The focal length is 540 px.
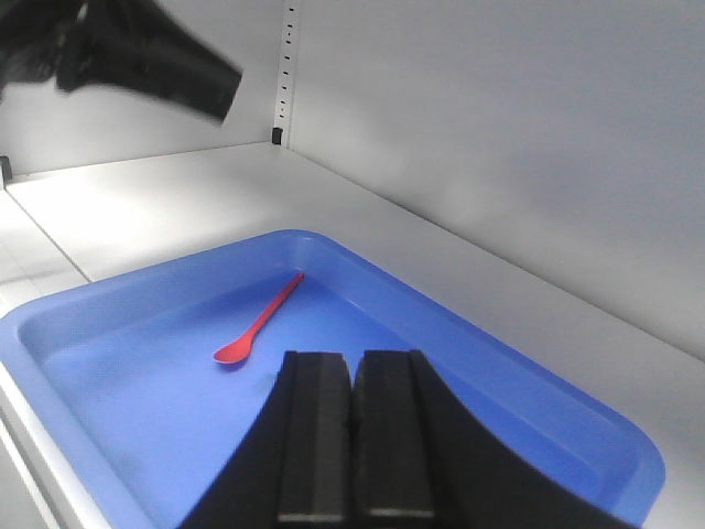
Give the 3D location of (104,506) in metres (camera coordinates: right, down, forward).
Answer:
(-0.105, 0.111, 0.233)

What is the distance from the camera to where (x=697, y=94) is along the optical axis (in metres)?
0.432

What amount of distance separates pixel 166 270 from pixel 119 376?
0.278 ft

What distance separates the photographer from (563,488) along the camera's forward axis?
0.071m

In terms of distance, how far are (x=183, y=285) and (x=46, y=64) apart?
0.180 meters

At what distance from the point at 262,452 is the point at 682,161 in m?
0.475

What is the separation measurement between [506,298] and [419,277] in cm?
8.3

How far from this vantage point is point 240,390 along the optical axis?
343 mm

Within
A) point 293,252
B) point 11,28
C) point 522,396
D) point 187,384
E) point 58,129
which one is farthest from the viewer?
point 58,129

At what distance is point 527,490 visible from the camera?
0.229ft

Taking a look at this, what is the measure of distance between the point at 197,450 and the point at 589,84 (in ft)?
1.413

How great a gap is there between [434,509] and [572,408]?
1.009 feet

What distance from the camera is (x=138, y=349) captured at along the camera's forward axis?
35.8cm

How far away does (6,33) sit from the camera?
0.248 m

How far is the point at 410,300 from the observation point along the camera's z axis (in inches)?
16.68

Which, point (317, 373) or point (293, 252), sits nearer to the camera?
point (317, 373)

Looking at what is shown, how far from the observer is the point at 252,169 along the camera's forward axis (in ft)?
2.300

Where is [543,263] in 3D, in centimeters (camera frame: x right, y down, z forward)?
(19.5, 1.8, 55.6)

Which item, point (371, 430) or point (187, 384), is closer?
point (371, 430)

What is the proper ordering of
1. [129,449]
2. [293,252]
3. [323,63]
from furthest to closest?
[323,63], [293,252], [129,449]

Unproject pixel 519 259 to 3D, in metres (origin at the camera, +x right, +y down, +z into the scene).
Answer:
(0.175, 0.014, 0.573)

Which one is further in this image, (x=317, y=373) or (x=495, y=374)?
(x=495, y=374)

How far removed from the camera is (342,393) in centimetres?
10.2
